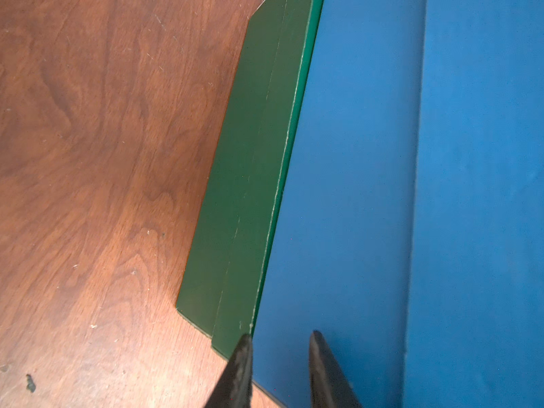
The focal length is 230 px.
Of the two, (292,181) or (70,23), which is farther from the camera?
(70,23)

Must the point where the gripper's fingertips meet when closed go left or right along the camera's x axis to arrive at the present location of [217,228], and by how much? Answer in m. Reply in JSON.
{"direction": "left", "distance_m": 0.050}

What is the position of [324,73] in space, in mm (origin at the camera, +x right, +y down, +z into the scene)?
(34, -78, 146)

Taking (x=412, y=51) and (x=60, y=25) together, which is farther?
(x=60, y=25)

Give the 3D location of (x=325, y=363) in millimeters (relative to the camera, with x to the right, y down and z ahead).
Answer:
(17, 48, 71)

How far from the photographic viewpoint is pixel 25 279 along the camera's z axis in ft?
0.515

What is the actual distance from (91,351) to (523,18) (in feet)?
0.943

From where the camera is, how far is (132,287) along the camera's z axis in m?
0.194

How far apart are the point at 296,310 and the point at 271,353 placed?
0.080 ft

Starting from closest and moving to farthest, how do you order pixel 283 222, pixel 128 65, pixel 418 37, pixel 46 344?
1. pixel 418 37
2. pixel 283 222
3. pixel 46 344
4. pixel 128 65

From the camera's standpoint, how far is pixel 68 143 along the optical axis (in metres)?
0.174

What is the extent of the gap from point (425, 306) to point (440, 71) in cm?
7.8

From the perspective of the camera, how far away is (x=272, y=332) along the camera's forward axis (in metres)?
0.112

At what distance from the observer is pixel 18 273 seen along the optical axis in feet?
0.510

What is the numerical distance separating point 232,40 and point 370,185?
0.256m

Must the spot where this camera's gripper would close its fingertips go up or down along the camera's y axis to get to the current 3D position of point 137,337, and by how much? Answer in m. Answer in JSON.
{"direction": "down", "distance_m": 0.053}

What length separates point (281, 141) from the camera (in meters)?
0.157

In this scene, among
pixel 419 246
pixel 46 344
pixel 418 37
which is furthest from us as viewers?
pixel 46 344

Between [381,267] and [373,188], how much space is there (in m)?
0.030

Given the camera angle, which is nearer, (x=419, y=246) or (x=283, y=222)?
(x=419, y=246)

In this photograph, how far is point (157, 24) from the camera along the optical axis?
0.709ft

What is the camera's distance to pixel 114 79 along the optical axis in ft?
0.634

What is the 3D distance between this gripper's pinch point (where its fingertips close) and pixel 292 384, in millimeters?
20

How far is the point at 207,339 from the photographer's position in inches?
9.12

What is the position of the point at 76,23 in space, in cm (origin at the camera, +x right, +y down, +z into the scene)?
(-14.5, -12.6, 18.0)

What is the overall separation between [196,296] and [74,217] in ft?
0.338

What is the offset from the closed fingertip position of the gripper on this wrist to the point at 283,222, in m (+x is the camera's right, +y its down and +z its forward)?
(0.002, -0.042, 0.038)
